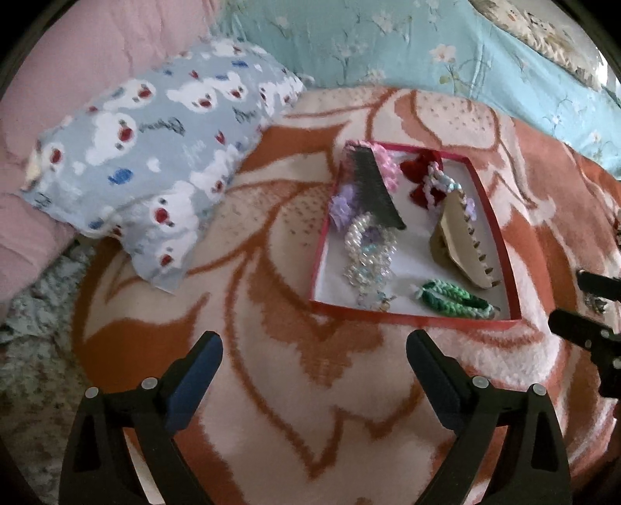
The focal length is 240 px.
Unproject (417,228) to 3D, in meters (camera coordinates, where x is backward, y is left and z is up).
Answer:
(-0.309, -0.142, 0.050)

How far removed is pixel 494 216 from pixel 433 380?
30.3cm

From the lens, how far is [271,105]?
44.0 cm

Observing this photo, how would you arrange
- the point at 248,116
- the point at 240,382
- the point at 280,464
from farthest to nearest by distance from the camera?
the point at 248,116 > the point at 240,382 > the point at 280,464

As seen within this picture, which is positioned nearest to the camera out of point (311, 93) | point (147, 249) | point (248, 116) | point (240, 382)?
point (240, 382)

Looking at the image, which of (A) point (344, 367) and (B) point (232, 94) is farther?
(B) point (232, 94)

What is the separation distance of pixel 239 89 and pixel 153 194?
250mm

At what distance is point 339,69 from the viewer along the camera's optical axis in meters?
0.471

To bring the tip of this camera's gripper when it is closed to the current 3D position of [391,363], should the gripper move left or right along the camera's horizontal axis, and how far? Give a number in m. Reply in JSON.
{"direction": "right", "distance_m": 0.076}

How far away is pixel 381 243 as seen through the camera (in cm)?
29.1

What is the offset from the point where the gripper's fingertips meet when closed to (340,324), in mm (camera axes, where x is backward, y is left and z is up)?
(-119, -28, -26)

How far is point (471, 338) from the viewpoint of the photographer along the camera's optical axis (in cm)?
21.4

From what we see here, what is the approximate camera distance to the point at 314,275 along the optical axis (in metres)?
0.267

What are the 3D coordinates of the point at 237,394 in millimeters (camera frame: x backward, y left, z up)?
(-220, 80, -134)

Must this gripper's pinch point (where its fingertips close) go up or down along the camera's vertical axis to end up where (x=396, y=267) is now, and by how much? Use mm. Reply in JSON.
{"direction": "up", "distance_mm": 32}

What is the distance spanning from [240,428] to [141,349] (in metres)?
0.177

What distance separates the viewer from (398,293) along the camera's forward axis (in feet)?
0.855

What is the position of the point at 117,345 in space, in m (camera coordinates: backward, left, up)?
(-0.260, 0.296, -0.120)

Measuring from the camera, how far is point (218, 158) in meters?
0.335

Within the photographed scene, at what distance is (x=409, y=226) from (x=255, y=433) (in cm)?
31.4

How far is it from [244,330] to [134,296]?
211mm

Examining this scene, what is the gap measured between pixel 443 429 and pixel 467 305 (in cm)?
13.8

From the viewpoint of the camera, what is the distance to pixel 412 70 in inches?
16.56

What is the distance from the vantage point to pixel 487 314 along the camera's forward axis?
215mm

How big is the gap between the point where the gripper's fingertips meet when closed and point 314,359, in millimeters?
117

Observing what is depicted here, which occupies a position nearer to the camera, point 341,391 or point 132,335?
point 341,391
